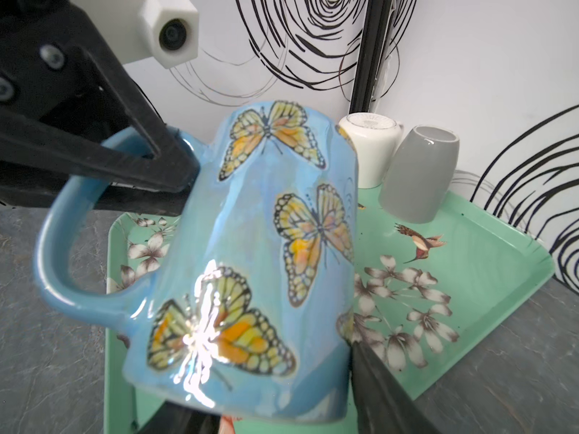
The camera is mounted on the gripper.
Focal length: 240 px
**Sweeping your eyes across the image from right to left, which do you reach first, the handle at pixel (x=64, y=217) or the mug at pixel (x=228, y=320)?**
the mug

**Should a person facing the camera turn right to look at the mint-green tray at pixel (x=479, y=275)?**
no

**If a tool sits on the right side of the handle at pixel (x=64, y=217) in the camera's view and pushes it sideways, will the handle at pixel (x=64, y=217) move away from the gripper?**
yes

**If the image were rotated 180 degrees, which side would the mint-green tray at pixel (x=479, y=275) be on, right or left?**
left

